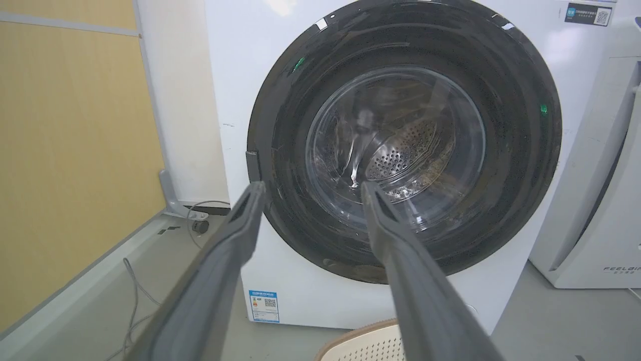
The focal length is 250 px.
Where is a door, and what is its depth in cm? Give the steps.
Position in the image: (510, 166)
Endpoints: (247, 141), (560, 141)
Size in pixels = 560 - 247 = 313 px
Real size ≈ 47.8 cm
Distance = focal length * real size / size in pixels = 250 * 47.8 / 313 = 38.2 cm
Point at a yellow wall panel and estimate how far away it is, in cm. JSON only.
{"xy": [64, 150], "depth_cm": 65.9}
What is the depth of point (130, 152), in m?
0.878
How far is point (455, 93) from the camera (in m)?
0.383
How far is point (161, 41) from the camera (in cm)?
88.6
